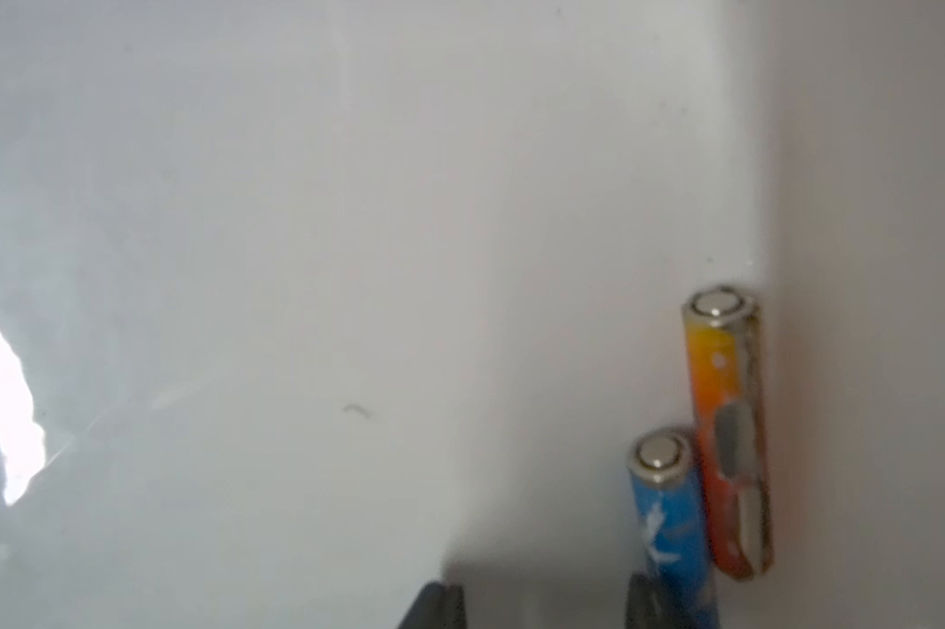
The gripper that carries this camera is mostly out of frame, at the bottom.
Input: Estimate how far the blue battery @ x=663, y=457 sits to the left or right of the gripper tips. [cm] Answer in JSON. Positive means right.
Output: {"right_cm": 1.7}
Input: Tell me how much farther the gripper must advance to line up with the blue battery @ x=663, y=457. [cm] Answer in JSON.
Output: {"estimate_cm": 0.7}
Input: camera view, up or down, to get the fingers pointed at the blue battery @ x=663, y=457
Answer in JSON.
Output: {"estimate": "up"}
